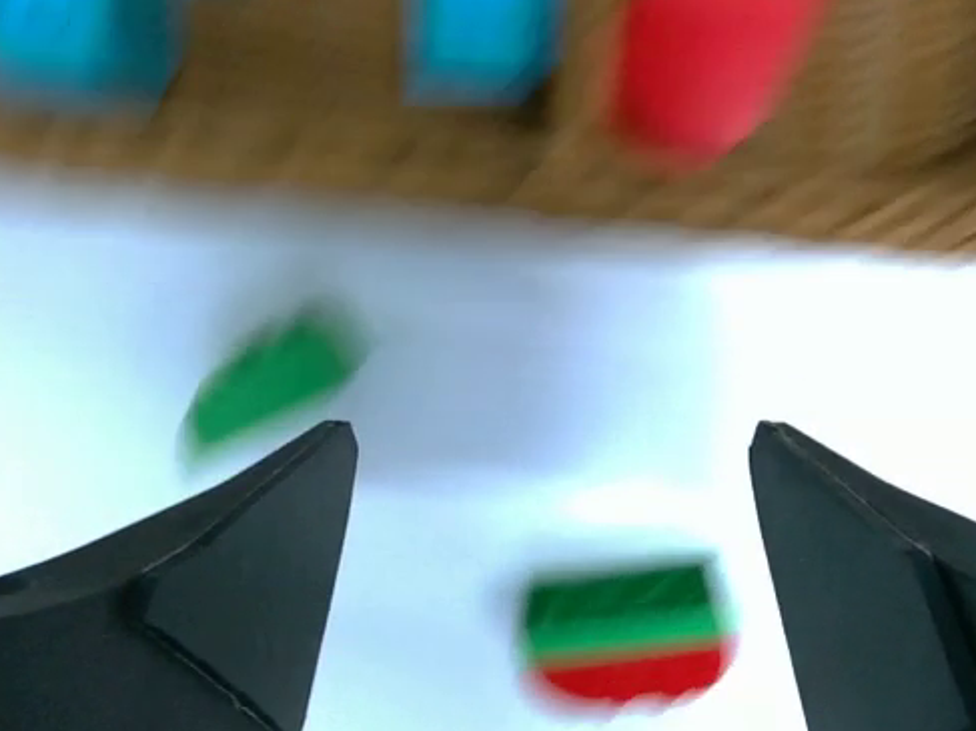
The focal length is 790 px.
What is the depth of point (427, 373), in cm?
24.3
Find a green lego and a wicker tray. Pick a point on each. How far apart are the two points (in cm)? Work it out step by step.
Green lego: pixel (295, 363), depth ≈ 21.6 cm
Wicker tray: pixel (966, 113), depth ≈ 20.9 cm
Difference across the image ≈ 19.3 cm
Depth difference = 21.6 − 20.9 = 0.7 cm
Total distance = √(difference across the image² + depth difference²) = √(19.3² + 0.7²) = 19.3 cm
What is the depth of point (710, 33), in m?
0.173
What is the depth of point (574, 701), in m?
0.233
